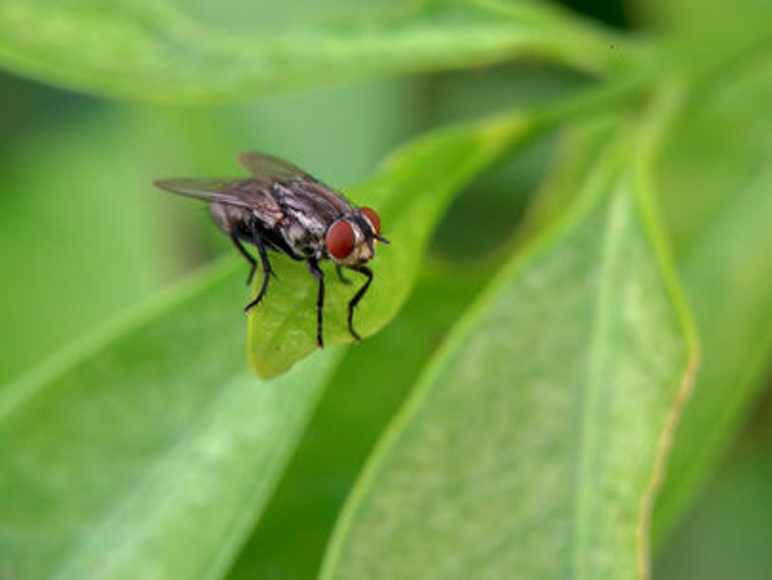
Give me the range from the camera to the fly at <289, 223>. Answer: 8.1 cm
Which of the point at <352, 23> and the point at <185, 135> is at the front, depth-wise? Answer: the point at <352, 23>
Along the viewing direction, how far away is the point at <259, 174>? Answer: 8.8 cm
